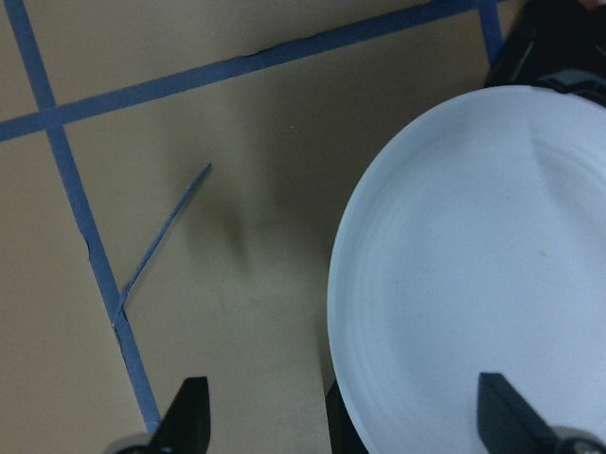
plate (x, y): (474, 284)
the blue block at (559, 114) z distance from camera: Not in frame
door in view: No
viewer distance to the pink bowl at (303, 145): No pink bowl in view
